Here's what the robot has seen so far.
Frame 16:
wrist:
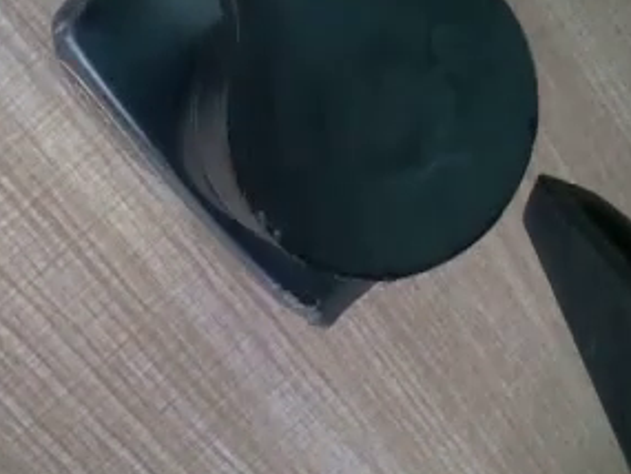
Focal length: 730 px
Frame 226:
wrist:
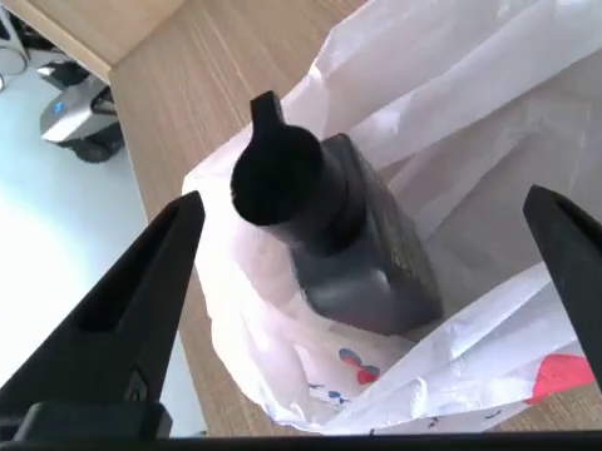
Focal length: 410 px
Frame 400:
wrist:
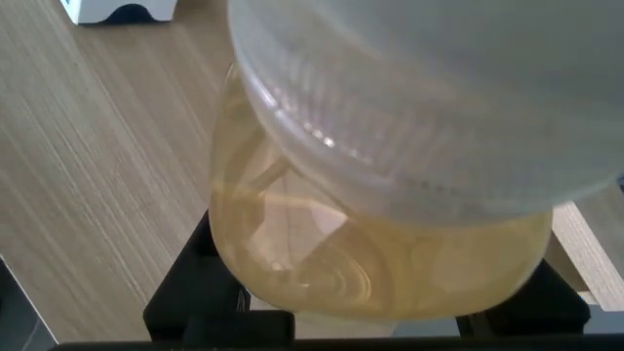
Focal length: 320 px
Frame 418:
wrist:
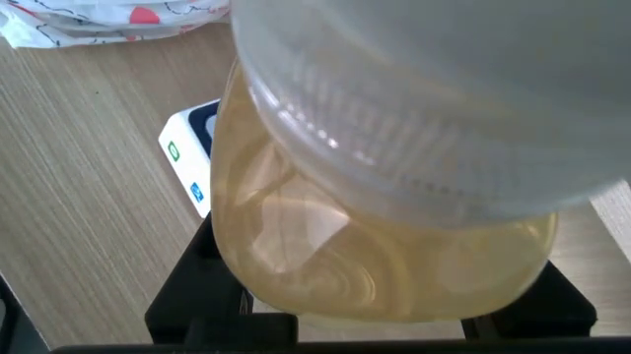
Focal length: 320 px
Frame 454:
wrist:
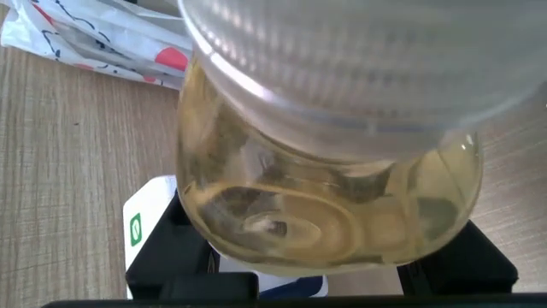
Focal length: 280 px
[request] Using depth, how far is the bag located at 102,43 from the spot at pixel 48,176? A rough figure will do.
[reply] Close to 11 centimeters.
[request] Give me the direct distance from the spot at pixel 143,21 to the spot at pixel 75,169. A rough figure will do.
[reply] They're about 12 centimeters apart.
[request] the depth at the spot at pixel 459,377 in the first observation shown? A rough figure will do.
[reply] That's 23 centimeters.
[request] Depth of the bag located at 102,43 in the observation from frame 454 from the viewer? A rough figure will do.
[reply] Around 21 centimeters.
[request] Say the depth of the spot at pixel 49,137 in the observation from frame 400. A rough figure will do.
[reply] I'd estimate 29 centimeters.
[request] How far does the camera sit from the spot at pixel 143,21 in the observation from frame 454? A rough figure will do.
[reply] The spot at pixel 143,21 in the observation from frame 454 sits about 21 centimeters away.
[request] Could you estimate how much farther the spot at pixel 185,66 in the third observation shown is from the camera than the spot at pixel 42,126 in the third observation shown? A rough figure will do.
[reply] 12 centimeters behind.
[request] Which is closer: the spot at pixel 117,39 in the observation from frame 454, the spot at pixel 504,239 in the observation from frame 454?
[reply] The spot at pixel 117,39 in the observation from frame 454 is the nearer one.
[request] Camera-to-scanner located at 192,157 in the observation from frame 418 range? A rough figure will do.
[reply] I'd estimate 29 centimeters.
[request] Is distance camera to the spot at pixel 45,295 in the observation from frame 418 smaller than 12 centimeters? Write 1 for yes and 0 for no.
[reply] 0
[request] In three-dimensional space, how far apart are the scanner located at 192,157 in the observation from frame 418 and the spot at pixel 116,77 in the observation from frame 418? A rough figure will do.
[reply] Estimated: 13 centimeters.
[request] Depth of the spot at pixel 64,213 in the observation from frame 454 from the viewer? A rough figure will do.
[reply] About 17 centimeters from the camera.
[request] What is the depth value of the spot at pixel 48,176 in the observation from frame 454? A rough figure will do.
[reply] Close to 17 centimeters.
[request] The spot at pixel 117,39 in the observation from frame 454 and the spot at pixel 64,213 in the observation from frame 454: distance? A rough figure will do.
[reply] I get 13 centimeters.
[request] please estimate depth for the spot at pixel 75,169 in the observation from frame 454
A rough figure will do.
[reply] About 18 centimeters.
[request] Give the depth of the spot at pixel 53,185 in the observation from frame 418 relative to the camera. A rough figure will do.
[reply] It's about 27 centimeters away.
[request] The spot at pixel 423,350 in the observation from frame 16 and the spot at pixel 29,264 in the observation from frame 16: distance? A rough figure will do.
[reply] Estimated: 12 centimeters.
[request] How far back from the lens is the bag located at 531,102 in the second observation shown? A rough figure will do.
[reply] It's about 21 centimeters away.
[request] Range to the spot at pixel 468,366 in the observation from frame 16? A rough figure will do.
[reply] Looks like 23 centimeters.
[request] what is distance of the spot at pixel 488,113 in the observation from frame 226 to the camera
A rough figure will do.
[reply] Close to 21 centimeters.
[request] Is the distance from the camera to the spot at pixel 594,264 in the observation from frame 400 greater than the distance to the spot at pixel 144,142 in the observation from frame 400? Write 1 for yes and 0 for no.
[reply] 0
